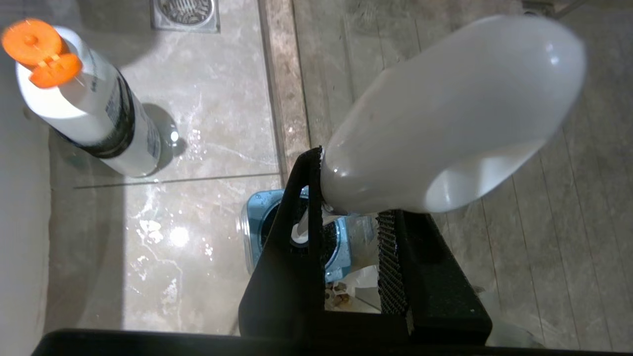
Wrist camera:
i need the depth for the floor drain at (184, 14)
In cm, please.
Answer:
49.6
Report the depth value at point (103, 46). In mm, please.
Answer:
456
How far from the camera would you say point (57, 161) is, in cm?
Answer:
42.2
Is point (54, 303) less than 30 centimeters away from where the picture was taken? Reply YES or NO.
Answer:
NO
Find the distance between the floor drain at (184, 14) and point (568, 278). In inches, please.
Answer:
32.9
